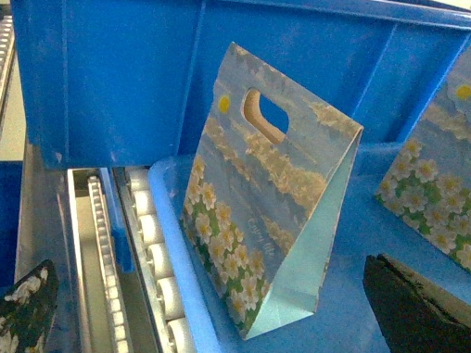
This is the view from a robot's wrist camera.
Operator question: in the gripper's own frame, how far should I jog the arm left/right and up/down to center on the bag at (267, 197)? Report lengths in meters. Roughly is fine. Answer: right: 0.04 meters, then down: 0.04 meters
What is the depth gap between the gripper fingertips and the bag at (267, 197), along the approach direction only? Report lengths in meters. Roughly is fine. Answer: 0.11 meters
